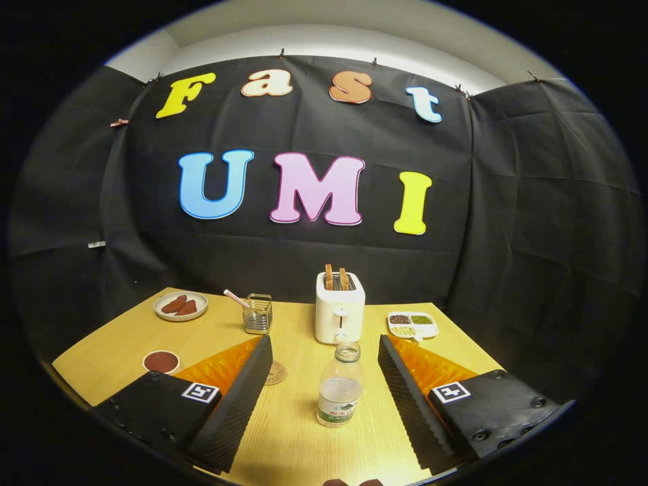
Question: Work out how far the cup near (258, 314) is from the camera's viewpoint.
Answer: Roughly 56.0 cm.

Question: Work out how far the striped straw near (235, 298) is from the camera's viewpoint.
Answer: Roughly 54.4 cm.

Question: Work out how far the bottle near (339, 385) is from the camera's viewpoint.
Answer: Roughly 22.1 cm.

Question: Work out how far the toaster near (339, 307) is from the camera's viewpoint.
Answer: Roughly 51.1 cm.

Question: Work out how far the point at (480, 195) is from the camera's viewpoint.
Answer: Roughly 85.0 cm.

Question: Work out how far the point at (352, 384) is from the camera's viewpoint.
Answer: Roughly 22.1 cm.

